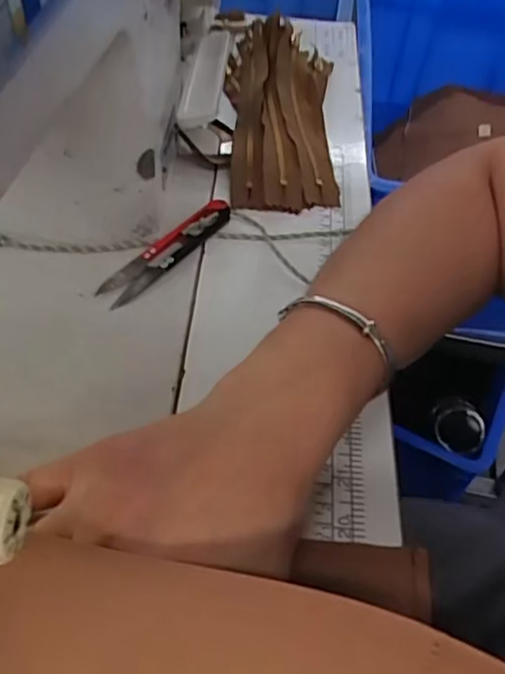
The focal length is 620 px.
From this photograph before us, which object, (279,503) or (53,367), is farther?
(53,367)

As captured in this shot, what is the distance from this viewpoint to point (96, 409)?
0.321 m

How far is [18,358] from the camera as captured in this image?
33.5cm

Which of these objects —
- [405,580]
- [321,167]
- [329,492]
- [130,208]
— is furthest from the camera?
[321,167]

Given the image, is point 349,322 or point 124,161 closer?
point 349,322

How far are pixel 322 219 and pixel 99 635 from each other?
292mm

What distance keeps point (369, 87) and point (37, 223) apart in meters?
0.532

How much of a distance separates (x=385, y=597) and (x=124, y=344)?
0.184m

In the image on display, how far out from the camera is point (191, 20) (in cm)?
43.0

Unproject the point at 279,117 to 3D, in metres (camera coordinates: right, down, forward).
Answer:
(0.020, -0.162, 0.459)

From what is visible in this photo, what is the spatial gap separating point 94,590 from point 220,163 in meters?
0.315

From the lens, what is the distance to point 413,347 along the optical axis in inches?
12.20

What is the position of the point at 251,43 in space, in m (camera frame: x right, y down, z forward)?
(-0.001, -0.244, 0.517)

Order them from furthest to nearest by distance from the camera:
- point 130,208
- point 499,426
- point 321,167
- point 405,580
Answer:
point 499,426 > point 321,167 > point 130,208 > point 405,580

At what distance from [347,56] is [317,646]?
52.4 cm

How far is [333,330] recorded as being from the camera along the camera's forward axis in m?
0.280

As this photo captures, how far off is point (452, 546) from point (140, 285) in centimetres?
29.7

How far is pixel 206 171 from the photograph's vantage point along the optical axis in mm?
444

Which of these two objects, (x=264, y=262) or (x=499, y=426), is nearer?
(x=264, y=262)

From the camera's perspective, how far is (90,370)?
0.333m

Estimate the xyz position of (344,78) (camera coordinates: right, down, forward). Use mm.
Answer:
(88, -246, 590)

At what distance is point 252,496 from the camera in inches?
9.20

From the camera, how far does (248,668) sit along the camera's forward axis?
0.209 meters
